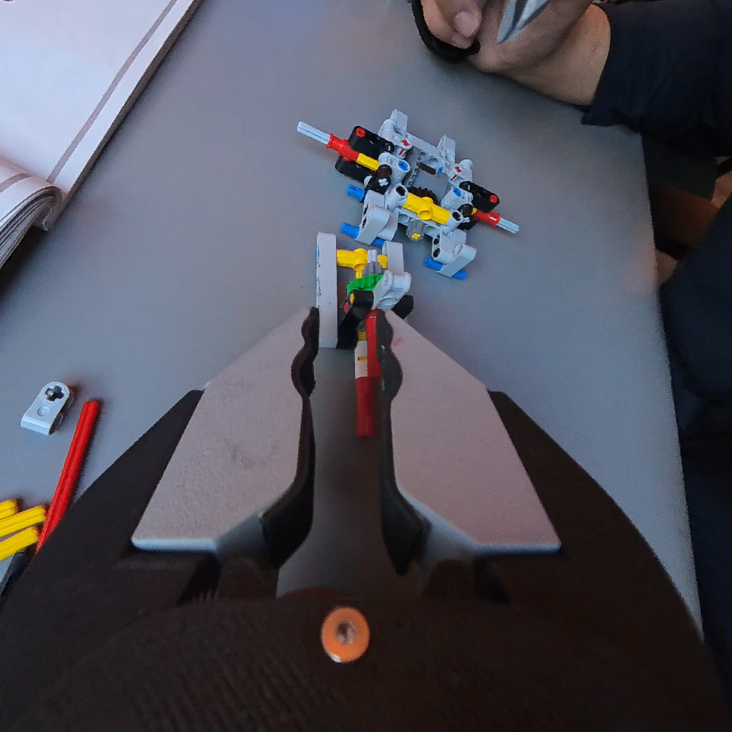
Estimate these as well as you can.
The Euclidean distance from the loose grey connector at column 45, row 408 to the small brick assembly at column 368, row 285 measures 11 cm.
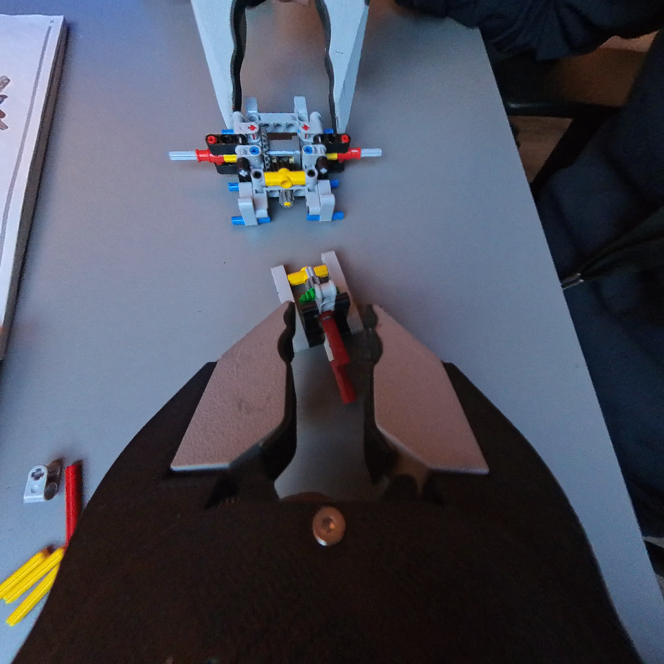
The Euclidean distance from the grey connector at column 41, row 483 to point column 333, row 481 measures 13 cm.
